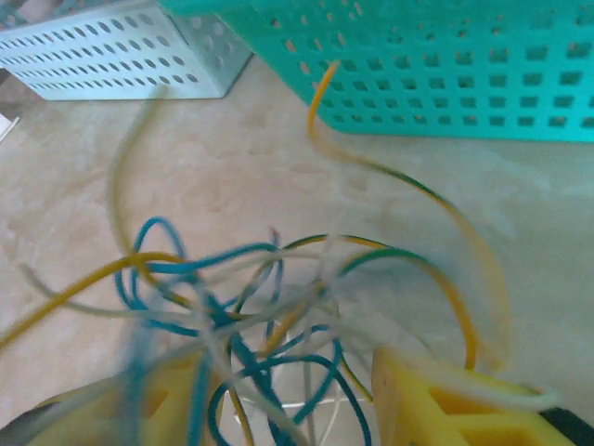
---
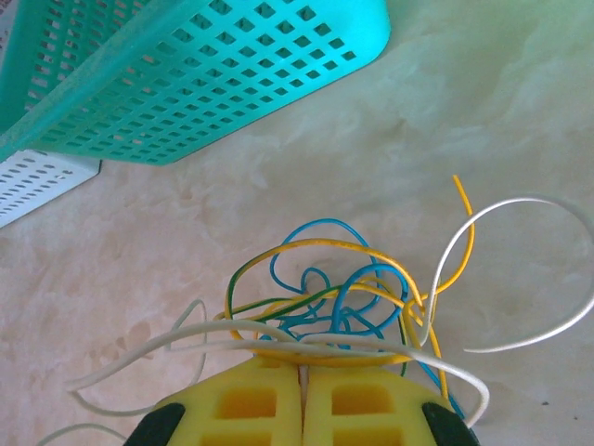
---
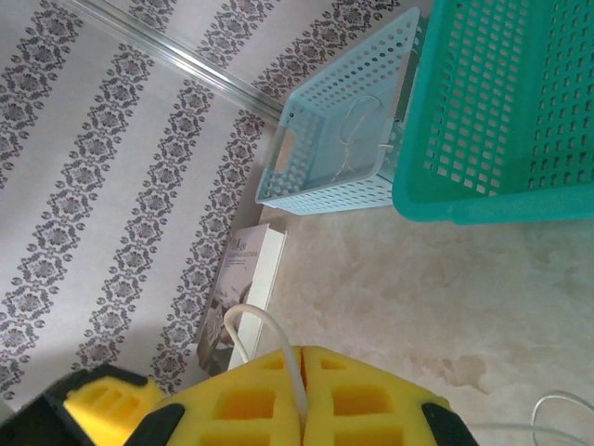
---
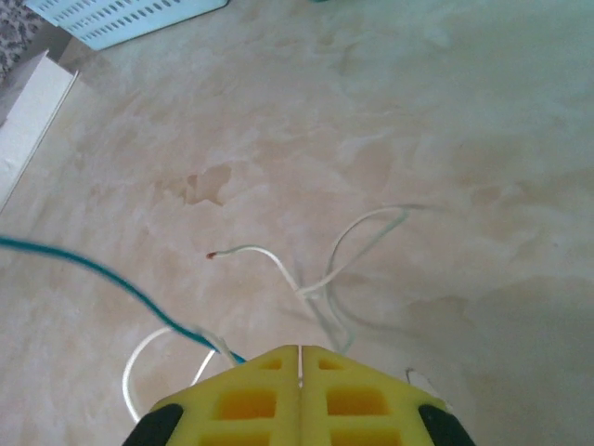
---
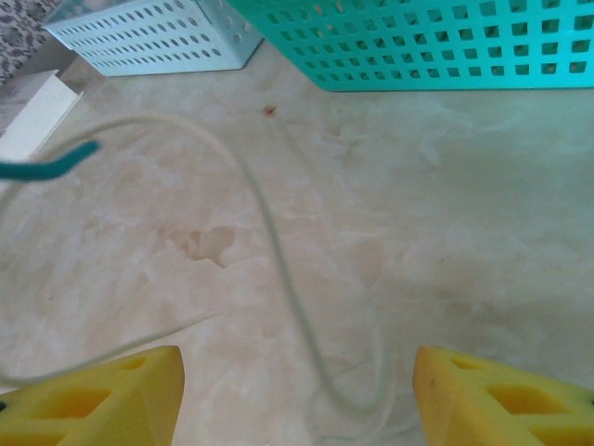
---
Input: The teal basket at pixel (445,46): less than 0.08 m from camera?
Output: no
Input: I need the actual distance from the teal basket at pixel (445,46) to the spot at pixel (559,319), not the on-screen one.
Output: It's about 0.128 m.
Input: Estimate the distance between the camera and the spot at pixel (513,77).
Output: 0.178 m or so.
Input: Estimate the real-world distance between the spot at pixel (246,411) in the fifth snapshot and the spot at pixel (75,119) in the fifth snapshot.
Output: Straight line: 0.448 m.
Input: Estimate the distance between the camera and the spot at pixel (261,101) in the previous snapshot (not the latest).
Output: Its depth is about 0.222 m.
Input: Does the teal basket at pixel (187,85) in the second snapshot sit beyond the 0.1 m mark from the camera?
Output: yes
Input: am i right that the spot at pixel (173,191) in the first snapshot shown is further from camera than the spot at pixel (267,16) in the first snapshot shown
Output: yes
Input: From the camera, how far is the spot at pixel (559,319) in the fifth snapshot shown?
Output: It's 0.135 m away.
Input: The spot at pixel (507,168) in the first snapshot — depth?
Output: That's 0.163 m.
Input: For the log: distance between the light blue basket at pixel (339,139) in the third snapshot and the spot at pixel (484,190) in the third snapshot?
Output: roughly 0.325 m
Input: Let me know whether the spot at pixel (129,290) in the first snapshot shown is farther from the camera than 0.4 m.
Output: no
